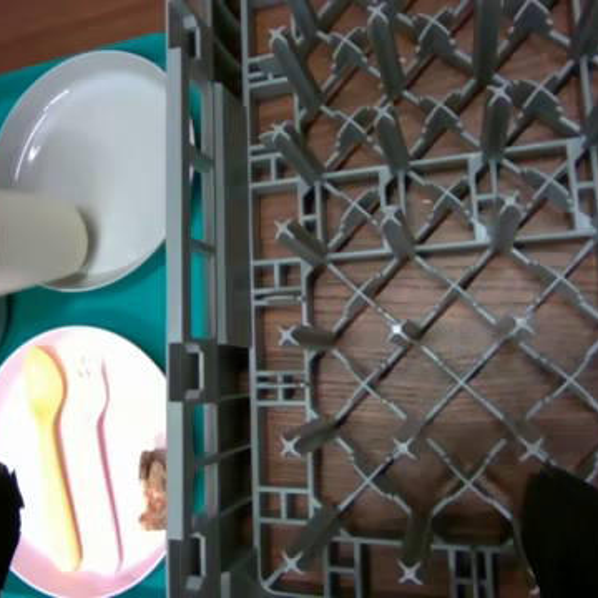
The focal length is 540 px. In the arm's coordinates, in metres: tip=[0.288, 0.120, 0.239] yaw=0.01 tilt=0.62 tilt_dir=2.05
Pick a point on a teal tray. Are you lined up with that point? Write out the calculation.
Teal tray: pixel (125, 308)
Spot straight below the gripper: (396, 400)
Offset right in the image ≈ -0.194 m
Offset up in the image ≈ 0.061 m
Image right, in the arm's axes = (cos(yaw), sin(yaw)) = (cos(0.01), sin(0.01)) = (1.000, 0.010)
Image up, in the arm's axes = (-sin(yaw), cos(yaw)) = (-0.010, 1.000)
Move = offset right × image right + offset up × image up = -0.194 × (1.000, 0.010) + 0.061 × (-0.010, 1.000) = (-0.195, 0.059) m
Goal = tip + move = (0.288, 0.120) + (-0.195, 0.059) = (0.093, 0.179) m
Distance to move = √((-0.195)² + 0.059²) = 0.204 m
Lined up (within 0.02 m)? 0.204 ≥ 0.02, so no
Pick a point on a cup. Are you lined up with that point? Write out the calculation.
Cup: pixel (29, 251)
Spot straight below the gripper: (396, 400)
Offset right in the image ≈ -0.230 m
Offset up in the image ≈ 0.093 m
Image right, in the arm's axes = (cos(yaw), sin(yaw)) = (cos(0.01), sin(0.01)) = (1.000, 0.010)
Image up, in the arm's axes = (-sin(yaw), cos(yaw)) = (-0.010, 1.000)
Move = offset right × image right + offset up × image up = -0.230 × (1.000, 0.010) + 0.093 × (-0.010, 1.000) = (-0.231, 0.091) m
Goal = tip + move = (0.288, 0.120) + (-0.231, 0.091) = (0.057, 0.211) m
Distance to move = √((-0.231)² + 0.091²) = 0.248 m
Lined up (within 0.02 m)? 0.248 ≥ 0.02, so no
